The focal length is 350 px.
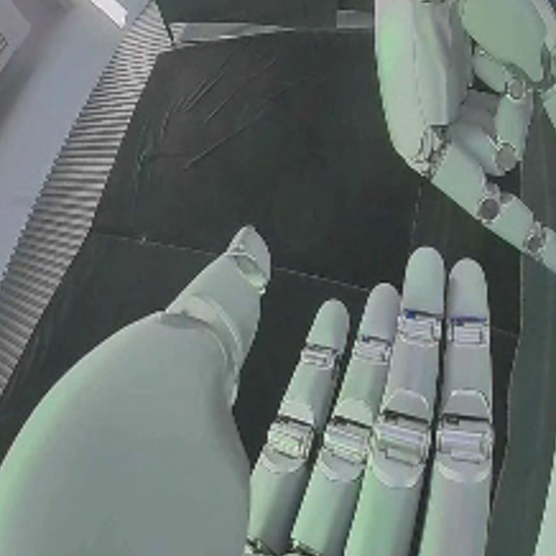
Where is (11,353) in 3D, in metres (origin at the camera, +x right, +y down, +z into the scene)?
(-1.030, 0.203, 1.066)

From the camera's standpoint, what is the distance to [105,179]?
1240mm

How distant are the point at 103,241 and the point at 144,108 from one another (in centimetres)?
49.9

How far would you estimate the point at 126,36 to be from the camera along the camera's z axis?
1718 mm

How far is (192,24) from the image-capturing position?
4.702ft

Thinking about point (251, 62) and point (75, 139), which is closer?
point (251, 62)

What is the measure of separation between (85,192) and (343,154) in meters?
1.00

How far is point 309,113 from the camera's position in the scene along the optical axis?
1025mm

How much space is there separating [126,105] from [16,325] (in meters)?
0.90

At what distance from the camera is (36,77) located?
61.25 inches

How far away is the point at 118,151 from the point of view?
4.059ft

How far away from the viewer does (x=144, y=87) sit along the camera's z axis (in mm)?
1350

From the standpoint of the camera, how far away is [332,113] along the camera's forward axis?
39.40 inches

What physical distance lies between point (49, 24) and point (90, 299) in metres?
1.65

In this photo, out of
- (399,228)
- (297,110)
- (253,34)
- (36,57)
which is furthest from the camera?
(36,57)

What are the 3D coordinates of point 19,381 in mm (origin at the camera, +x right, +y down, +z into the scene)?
(-893, 262, 951)

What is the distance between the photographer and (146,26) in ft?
5.48

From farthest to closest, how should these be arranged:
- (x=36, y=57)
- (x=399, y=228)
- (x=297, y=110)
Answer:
(x=36, y=57), (x=297, y=110), (x=399, y=228)

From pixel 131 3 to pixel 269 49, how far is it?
50.39 inches

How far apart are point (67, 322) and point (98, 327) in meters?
0.15

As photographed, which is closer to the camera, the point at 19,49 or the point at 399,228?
the point at 399,228

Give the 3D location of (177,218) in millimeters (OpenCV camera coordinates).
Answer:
(-299, -151, 1018)
